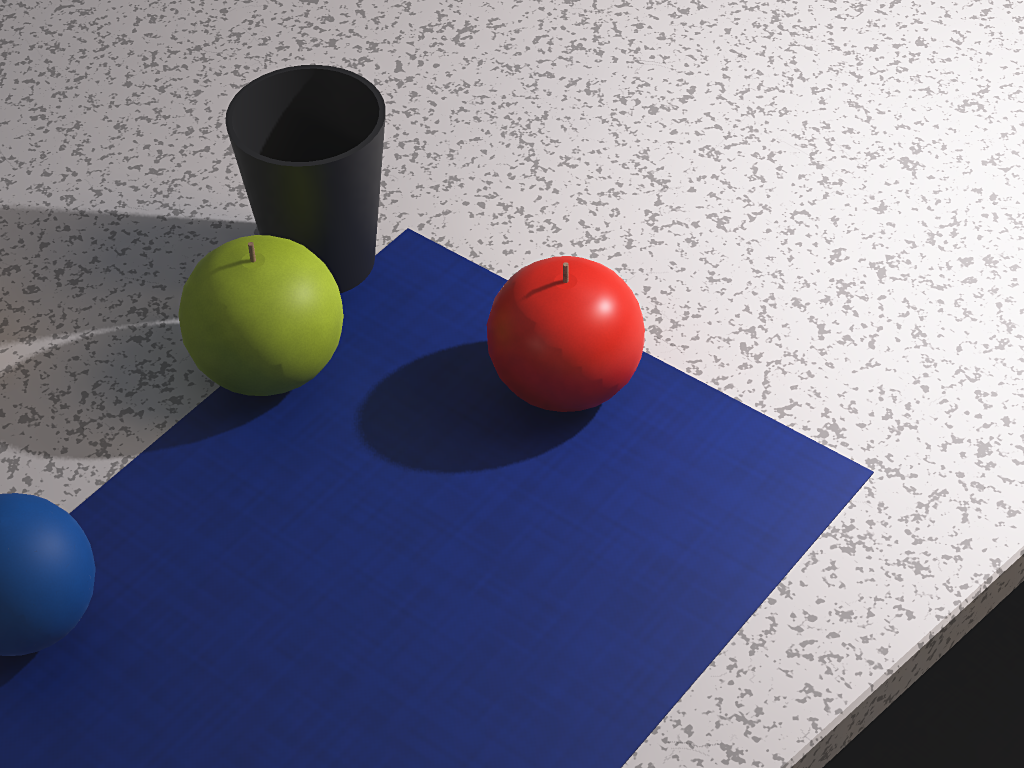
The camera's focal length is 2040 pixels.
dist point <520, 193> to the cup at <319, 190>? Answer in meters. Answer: 0.146 m
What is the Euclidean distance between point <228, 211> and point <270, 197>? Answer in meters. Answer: 0.103 m
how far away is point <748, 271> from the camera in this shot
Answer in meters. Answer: 1.008 m
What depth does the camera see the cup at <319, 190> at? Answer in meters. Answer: 0.938 m
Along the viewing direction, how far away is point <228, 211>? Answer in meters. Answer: 1.045 m
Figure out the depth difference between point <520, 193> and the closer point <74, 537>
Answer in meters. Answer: 0.220 m
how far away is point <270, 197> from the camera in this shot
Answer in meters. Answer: 0.947 m
